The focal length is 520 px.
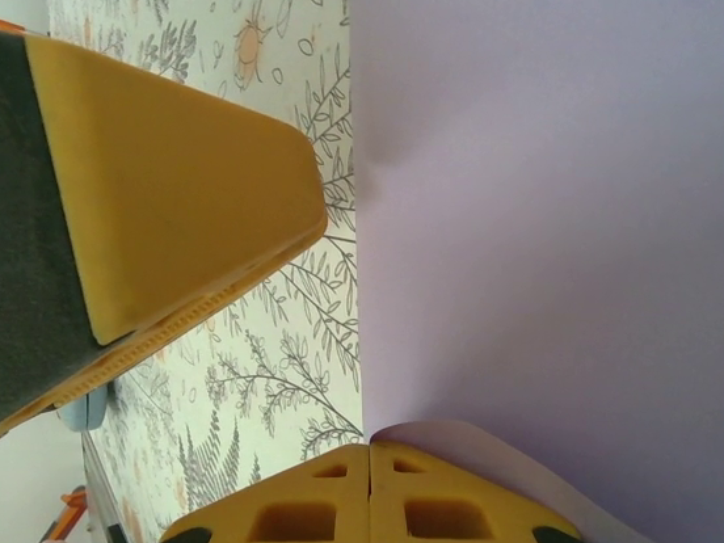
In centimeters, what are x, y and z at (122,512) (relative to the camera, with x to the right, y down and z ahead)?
(-20.5, 20.6, 43.7)

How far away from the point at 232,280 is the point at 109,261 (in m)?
0.02

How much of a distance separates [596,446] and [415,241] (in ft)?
0.15

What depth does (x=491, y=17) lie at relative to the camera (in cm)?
8.1

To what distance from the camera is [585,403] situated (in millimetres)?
73

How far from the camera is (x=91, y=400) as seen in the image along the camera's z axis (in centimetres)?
38.2

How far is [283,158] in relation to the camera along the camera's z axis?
77 millimetres

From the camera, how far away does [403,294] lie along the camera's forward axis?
10.4 centimetres

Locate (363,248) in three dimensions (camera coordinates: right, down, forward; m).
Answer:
(0.000, -0.005, 0.115)

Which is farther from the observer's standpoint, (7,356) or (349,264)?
(349,264)

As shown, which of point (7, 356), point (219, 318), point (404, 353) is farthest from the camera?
point (219, 318)

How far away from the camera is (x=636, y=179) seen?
0.212ft

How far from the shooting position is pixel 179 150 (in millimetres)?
64

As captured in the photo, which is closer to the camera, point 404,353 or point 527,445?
point 527,445

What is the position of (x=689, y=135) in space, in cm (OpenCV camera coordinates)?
(3.8, -1.6, 6.0)

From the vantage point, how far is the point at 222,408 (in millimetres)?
201

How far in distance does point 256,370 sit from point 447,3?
124 mm

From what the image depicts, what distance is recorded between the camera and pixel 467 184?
3.44 inches

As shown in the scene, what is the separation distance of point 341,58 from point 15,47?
7.0 cm

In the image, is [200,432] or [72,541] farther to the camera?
[72,541]

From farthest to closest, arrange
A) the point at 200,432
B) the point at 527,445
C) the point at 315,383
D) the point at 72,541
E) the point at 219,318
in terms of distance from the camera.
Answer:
1. the point at 72,541
2. the point at 200,432
3. the point at 219,318
4. the point at 315,383
5. the point at 527,445

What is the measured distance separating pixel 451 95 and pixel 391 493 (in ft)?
0.21

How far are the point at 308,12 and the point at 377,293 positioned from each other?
2.72 inches
